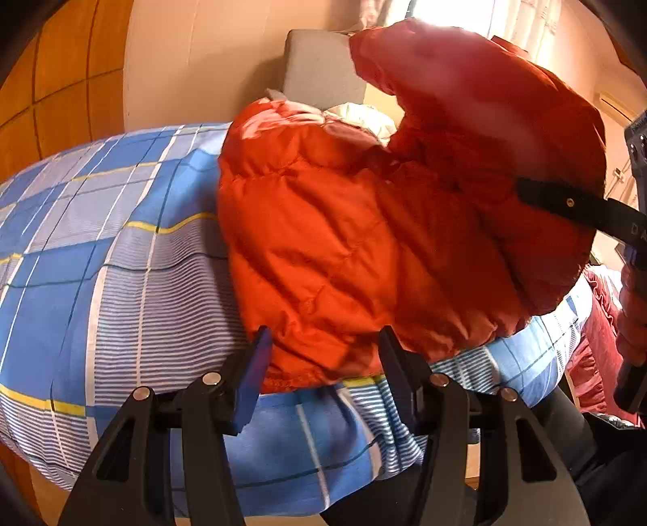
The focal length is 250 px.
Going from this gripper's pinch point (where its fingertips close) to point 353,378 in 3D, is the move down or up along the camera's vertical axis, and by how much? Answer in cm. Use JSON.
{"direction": "down", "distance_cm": 2.9}

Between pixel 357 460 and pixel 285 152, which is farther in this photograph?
pixel 285 152

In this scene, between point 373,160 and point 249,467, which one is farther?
point 373,160

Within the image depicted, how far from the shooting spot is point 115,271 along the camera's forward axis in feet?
0.468

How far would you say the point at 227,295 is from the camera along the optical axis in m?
0.156

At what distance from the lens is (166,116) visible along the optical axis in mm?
979

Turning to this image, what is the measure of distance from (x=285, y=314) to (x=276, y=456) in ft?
0.253

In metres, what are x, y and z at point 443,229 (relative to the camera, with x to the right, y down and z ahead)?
(0.069, -0.023, 0.129)

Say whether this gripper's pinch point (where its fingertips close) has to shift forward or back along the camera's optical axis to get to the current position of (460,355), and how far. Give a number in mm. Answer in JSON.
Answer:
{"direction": "forward", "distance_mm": 34}

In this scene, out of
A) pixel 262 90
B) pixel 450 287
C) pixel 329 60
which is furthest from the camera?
pixel 262 90

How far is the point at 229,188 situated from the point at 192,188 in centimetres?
11.3

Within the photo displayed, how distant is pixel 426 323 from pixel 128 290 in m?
0.198

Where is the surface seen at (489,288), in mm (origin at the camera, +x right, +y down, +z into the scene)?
(103, 11, 128)

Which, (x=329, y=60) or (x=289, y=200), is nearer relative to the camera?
(x=289, y=200)

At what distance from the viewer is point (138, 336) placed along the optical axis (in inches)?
4.65

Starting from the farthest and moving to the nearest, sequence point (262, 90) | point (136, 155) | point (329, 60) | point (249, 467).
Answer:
point (262, 90)
point (329, 60)
point (136, 155)
point (249, 467)

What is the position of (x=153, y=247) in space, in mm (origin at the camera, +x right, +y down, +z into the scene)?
(-137, -19, 167)

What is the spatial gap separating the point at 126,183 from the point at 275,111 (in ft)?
0.646

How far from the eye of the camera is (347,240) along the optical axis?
0.129 m

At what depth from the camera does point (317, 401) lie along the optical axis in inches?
4.85

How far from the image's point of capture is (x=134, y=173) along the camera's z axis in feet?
0.759

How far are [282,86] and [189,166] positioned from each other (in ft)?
2.789

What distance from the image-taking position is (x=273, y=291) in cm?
12.8

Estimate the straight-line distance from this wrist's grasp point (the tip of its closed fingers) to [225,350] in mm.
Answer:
57

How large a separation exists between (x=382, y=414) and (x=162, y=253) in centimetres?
19.1

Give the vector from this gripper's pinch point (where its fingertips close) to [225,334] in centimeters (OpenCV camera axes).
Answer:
(-5.8, 0.3, 0.7)

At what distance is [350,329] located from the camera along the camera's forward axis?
12.3 cm
